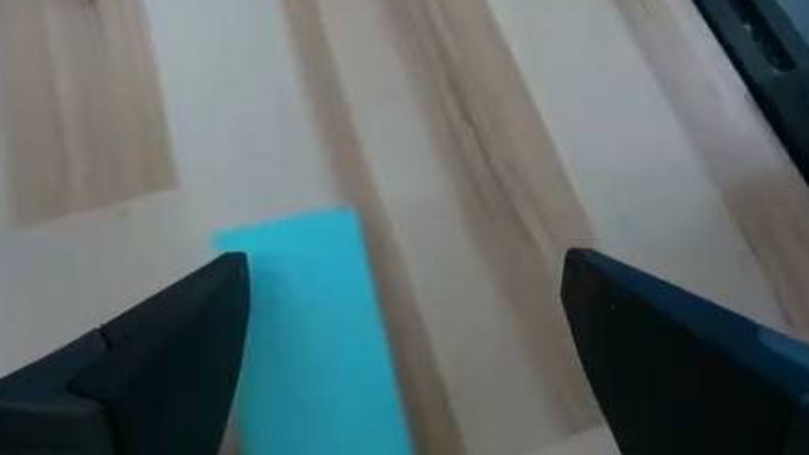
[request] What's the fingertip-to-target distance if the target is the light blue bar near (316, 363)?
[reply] Around 22 mm to the light blue bar near (316, 363).
